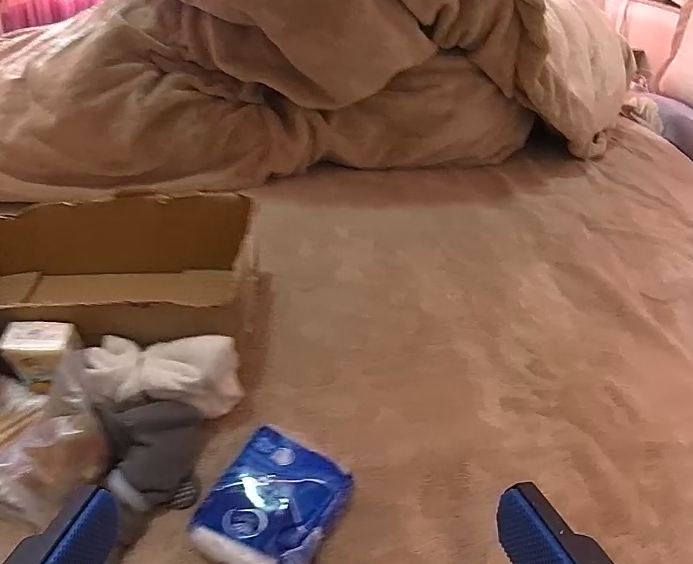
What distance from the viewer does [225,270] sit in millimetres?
356

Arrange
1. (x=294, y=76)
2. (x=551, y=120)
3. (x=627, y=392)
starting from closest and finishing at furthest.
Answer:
(x=627, y=392)
(x=294, y=76)
(x=551, y=120)

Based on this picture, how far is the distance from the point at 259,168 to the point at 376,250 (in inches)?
7.09

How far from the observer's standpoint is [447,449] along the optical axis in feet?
0.79

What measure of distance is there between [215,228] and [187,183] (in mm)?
173

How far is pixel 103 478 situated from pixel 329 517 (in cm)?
11.8

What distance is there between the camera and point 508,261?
39.8cm

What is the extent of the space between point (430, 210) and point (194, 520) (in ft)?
1.20

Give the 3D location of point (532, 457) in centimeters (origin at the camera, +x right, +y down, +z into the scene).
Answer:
(11.1, 9.8, 24.0)

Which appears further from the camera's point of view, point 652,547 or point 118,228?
point 118,228

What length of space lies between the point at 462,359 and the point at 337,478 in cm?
12.8

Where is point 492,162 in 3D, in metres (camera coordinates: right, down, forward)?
(0.196, -0.163, 0.586)

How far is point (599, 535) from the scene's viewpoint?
201mm

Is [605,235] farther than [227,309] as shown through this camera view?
Yes

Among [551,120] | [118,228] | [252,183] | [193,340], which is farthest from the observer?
[551,120]

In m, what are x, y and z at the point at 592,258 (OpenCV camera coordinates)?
(0.245, -0.031, 0.416)

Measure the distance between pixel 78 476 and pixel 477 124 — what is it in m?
0.54

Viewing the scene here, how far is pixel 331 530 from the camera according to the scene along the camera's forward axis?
20.5 centimetres

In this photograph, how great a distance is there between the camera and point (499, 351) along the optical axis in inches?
12.02

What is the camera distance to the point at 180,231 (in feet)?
1.10

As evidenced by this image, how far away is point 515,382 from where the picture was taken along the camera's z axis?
284 millimetres

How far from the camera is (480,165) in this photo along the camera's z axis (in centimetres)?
57.7

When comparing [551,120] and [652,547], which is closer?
[652,547]
